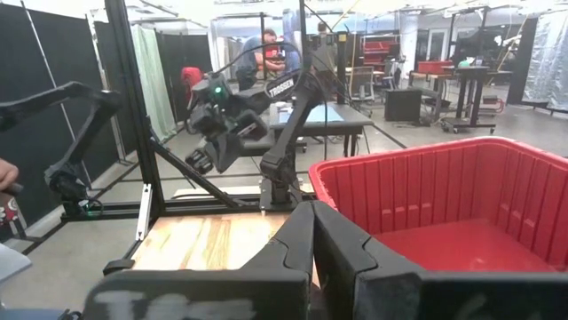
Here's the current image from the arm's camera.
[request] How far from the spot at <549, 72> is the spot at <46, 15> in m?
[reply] Approx. 6.83 m
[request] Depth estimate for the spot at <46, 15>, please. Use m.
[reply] Approx. 2.75 m
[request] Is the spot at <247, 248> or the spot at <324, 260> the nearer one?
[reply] The spot at <324, 260>
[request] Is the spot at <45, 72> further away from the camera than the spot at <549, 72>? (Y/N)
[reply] N
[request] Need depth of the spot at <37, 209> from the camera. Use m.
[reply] Approx. 2.47 m
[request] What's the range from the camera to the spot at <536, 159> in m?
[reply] Approx. 0.54 m
